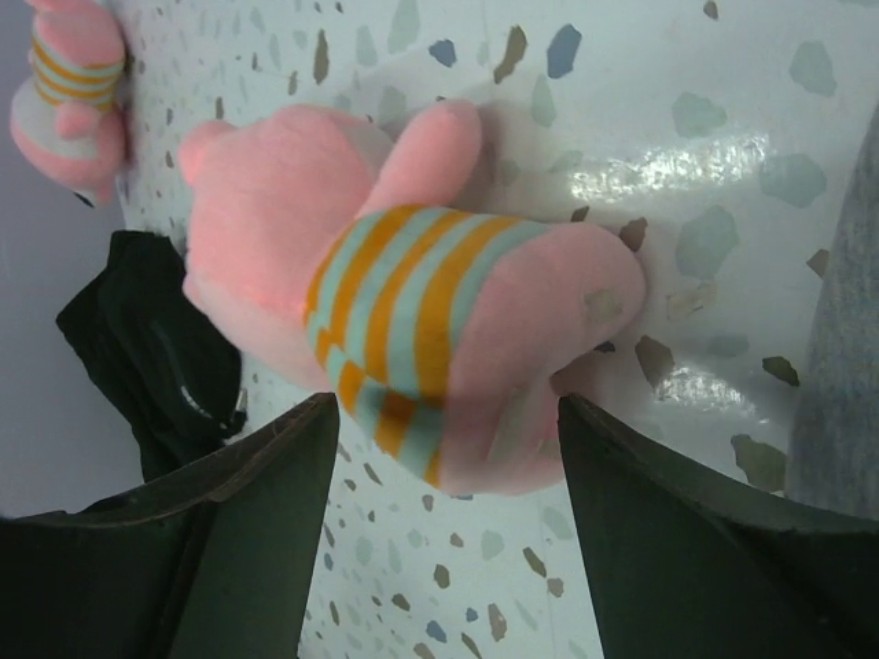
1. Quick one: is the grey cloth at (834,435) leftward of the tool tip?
No.
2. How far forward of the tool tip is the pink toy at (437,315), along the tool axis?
Around 1.1 cm.
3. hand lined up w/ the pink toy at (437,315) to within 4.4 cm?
Yes.
